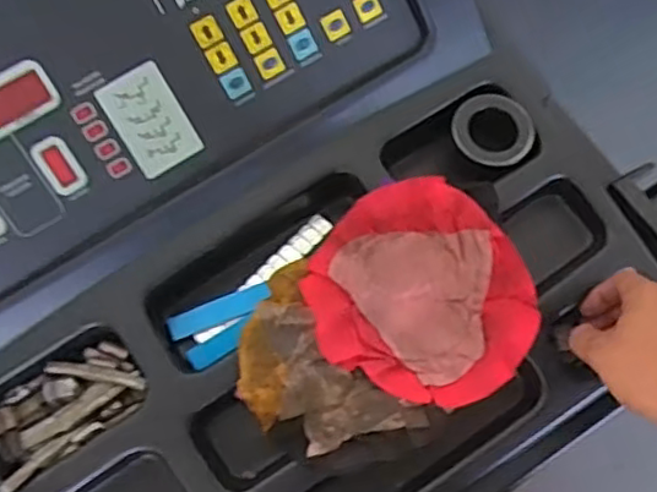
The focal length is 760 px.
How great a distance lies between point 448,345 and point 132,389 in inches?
9.32

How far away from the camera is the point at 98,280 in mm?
571

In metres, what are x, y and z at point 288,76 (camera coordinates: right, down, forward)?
(-0.030, -0.129, 0.578)

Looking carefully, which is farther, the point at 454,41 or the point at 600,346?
the point at 454,41

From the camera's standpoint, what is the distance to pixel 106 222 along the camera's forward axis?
0.562 metres

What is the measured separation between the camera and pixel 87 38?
20.70 inches

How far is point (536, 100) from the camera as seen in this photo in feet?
2.033

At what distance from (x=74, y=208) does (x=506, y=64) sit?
35.9 cm

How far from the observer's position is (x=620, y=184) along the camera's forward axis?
633 mm

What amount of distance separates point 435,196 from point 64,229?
273mm

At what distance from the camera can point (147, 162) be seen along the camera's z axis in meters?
0.561

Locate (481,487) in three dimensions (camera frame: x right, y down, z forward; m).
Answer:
(0.119, 0.189, 0.590)

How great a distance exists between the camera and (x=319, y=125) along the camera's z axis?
589 millimetres

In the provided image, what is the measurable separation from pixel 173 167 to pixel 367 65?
17.0 cm

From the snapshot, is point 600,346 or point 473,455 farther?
point 473,455

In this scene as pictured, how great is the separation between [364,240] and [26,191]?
244mm

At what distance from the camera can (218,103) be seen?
1.860 feet

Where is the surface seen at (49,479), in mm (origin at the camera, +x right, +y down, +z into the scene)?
(-198, 166, 540)

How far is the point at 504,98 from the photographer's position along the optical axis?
607mm

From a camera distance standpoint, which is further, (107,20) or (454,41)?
(454,41)

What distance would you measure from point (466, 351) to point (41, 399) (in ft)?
1.051
